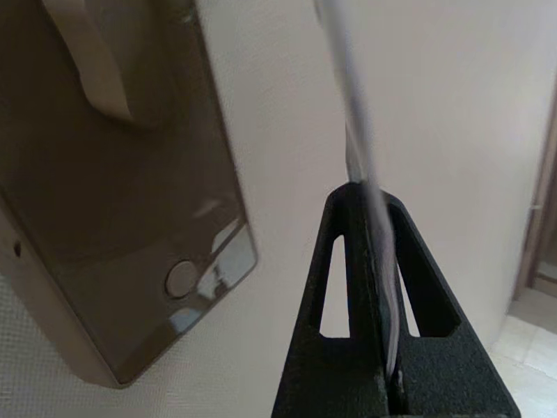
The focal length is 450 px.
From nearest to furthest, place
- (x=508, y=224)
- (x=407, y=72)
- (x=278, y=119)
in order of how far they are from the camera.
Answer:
(x=278, y=119) → (x=407, y=72) → (x=508, y=224)

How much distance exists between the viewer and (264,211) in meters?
0.250

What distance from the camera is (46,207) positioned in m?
0.133

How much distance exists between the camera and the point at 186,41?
0.155 m

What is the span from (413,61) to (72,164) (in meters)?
0.293

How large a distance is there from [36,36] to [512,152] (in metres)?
0.727

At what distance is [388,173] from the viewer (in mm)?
366

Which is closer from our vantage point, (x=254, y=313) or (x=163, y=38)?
(x=163, y=38)

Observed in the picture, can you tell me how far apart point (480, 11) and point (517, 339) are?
93.7 cm

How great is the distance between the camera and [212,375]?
24.5cm

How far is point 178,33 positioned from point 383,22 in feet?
0.638

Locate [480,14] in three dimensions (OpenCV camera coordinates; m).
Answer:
(0.203, -0.195, 0.443)

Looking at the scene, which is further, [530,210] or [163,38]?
[530,210]

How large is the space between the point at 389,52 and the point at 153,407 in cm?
26.5

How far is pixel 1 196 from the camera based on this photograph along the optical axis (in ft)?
0.407

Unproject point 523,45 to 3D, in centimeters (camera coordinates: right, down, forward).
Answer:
(33.6, -22.4, 59.8)

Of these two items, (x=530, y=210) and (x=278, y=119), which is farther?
(x=530, y=210)

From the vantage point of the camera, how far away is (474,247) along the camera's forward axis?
2.187 ft

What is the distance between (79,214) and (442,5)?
34.4cm

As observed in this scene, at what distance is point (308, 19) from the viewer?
0.801 ft

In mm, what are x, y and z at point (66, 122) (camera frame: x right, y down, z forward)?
(-57, -23, 130)

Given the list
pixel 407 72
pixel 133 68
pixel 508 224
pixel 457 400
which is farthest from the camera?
pixel 508 224

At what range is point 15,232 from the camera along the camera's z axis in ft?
0.425
